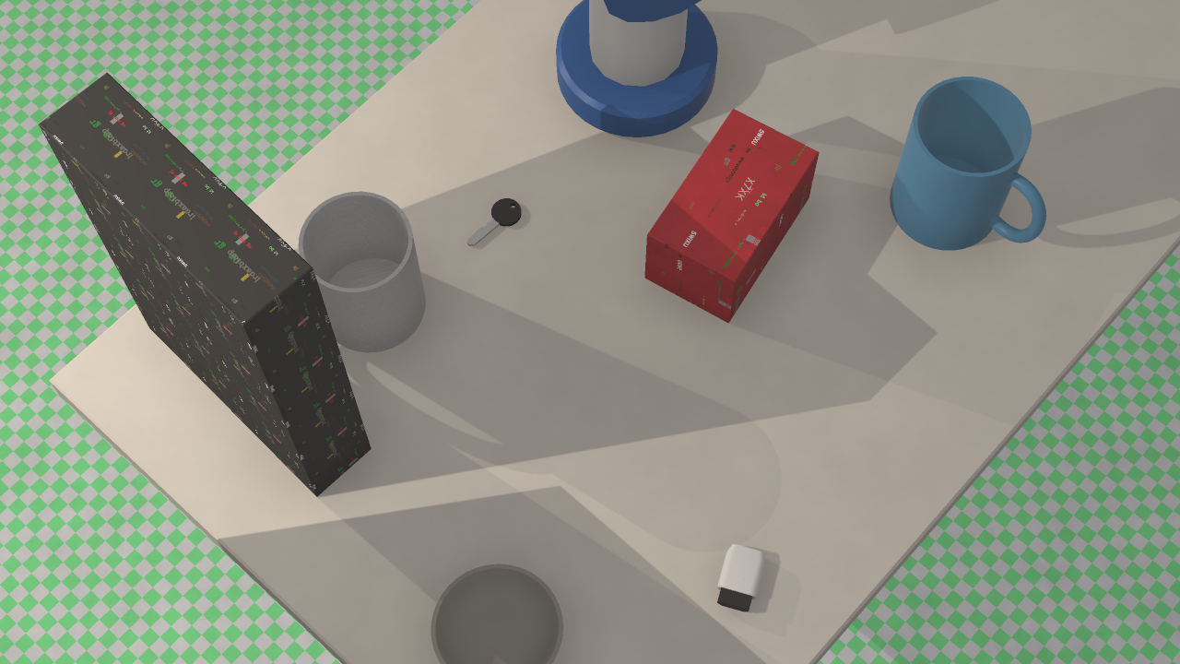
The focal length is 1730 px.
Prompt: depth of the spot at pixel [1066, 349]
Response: 125 centimetres

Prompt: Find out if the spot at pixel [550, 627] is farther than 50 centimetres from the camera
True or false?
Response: true

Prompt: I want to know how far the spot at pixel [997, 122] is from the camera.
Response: 125 centimetres

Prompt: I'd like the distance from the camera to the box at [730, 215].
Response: 122 centimetres

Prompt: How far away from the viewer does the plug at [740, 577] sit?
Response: 117 centimetres

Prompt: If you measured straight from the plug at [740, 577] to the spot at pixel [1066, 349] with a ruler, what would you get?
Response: 30 centimetres

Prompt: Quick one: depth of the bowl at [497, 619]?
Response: 116 centimetres

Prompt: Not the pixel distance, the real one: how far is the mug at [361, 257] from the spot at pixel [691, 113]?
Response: 28 centimetres

